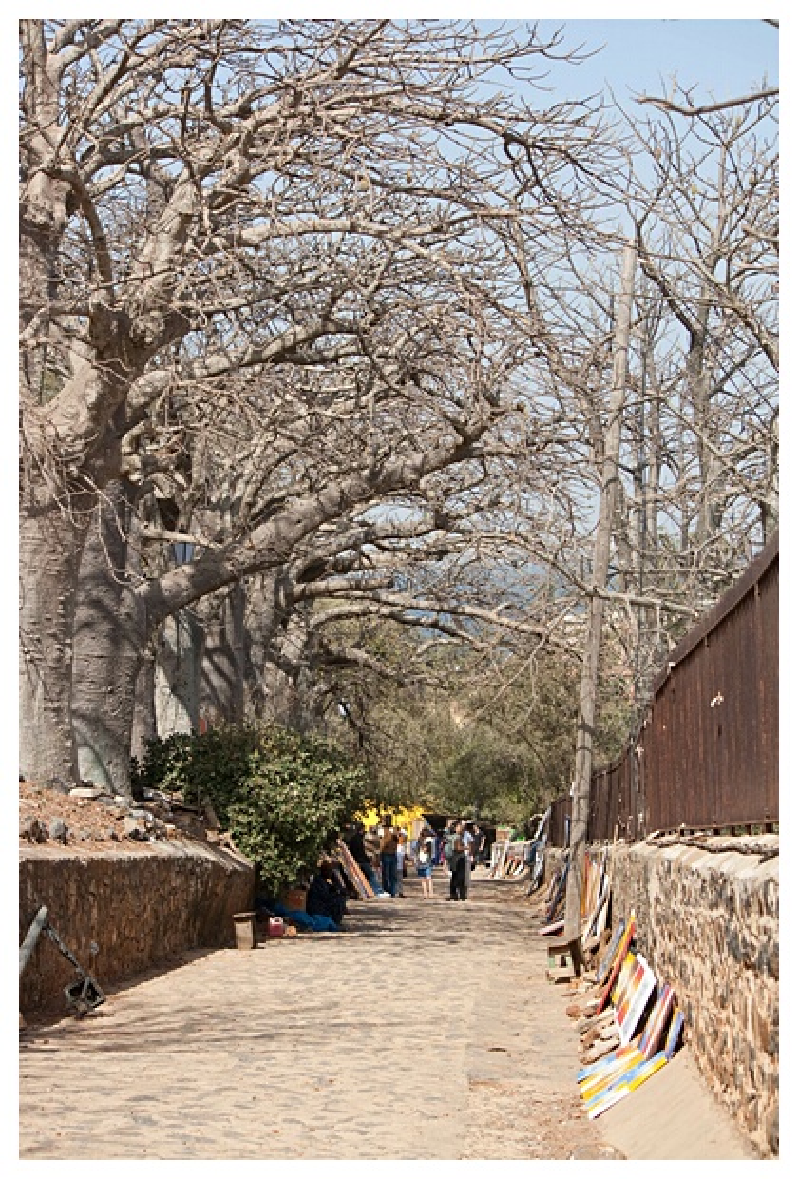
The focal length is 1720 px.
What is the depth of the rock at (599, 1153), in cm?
797.3
